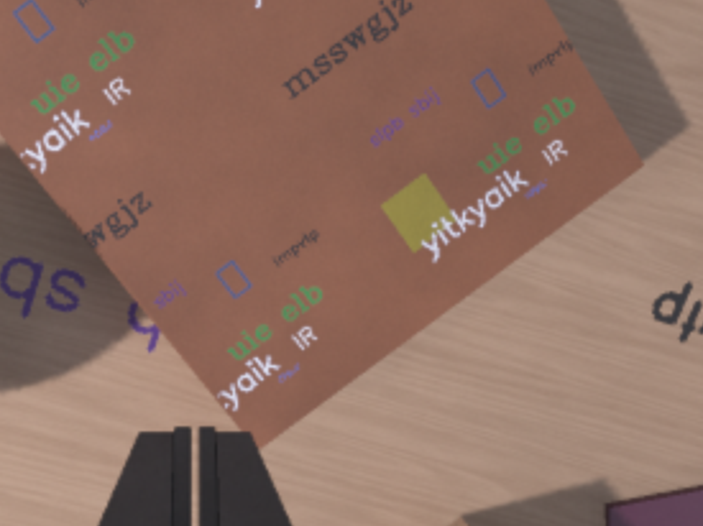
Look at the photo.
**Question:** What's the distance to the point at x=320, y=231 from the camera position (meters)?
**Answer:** 0.291 meters

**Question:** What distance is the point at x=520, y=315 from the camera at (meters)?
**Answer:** 0.339 meters

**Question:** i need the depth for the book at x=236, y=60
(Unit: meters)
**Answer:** 0.273 meters

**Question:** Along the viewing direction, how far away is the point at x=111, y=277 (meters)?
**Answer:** 0.302 meters

